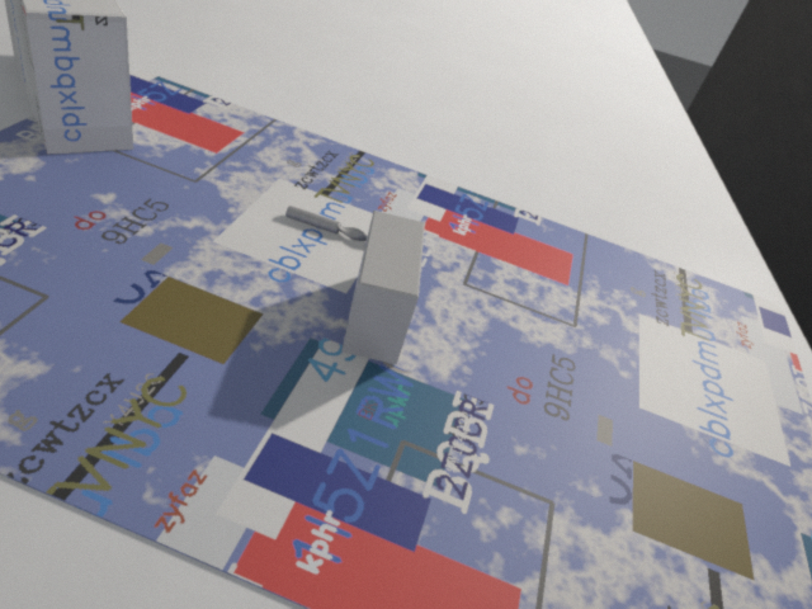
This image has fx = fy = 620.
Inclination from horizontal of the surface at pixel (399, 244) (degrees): 0°
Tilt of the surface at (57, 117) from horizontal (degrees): 90°
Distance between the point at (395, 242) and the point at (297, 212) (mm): 82 millimetres
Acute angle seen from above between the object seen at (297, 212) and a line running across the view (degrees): 13°
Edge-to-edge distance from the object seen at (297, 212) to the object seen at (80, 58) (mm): 96 millimetres
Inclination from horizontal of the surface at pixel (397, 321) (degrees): 90°
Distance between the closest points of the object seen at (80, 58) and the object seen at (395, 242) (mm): 150 millimetres
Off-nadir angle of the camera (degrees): 50°
